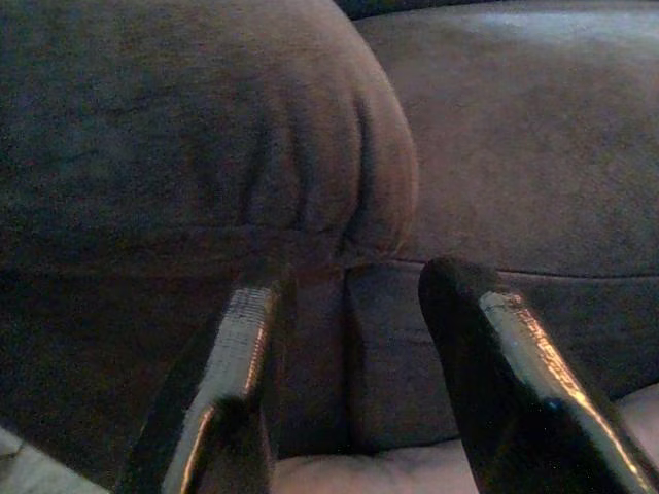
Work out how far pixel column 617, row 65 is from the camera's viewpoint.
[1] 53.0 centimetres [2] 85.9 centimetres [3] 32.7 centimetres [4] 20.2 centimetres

[3]

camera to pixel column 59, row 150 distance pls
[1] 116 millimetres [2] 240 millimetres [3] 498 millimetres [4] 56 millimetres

[1]

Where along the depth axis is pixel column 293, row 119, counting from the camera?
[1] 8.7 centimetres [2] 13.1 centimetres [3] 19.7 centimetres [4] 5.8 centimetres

[2]

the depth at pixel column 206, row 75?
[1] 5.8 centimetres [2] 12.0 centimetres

[2]

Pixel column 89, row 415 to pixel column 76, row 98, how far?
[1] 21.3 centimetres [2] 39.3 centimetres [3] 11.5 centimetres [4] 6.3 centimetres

[1]

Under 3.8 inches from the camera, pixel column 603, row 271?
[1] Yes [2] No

[2]

